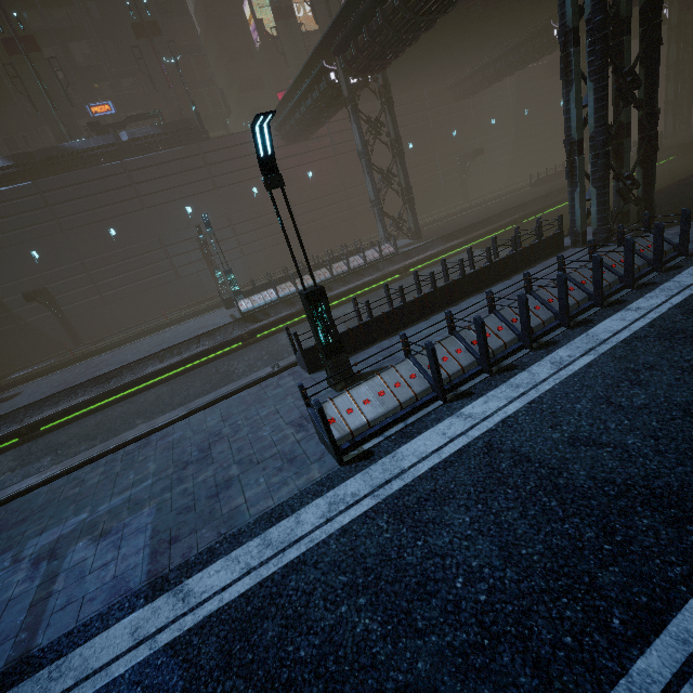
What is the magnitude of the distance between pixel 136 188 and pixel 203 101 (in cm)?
1587

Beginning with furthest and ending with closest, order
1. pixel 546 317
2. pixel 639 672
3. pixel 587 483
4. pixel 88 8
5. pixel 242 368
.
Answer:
pixel 88 8 → pixel 242 368 → pixel 546 317 → pixel 587 483 → pixel 639 672

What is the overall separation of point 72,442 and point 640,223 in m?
23.0

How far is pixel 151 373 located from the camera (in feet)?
53.1

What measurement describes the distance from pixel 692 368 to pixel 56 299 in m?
35.8

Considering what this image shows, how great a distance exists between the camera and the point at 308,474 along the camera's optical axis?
19.6 feet

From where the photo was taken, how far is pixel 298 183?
1307 inches

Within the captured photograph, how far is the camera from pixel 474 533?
13.6 feet

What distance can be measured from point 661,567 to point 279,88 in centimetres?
4941

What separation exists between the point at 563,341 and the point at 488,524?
4.84 meters

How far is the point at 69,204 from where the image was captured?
26.2 m

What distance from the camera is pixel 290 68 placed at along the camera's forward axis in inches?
1361

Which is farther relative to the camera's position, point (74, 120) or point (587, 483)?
point (74, 120)

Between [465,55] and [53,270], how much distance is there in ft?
124

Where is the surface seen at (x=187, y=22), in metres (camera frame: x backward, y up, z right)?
(-34.50, 32.29, -15.79)

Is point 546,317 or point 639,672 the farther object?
point 546,317

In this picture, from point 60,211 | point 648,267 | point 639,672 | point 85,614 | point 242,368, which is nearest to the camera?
point 639,672

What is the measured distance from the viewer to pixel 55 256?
26.8 metres

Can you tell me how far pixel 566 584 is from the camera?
342cm

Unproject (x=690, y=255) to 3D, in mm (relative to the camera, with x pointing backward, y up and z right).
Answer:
(-9352, 2469, 9279)

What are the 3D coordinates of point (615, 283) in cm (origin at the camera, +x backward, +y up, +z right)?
(-862, 158, 669)

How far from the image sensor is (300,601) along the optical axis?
13.3 ft

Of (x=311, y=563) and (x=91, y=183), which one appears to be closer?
(x=311, y=563)
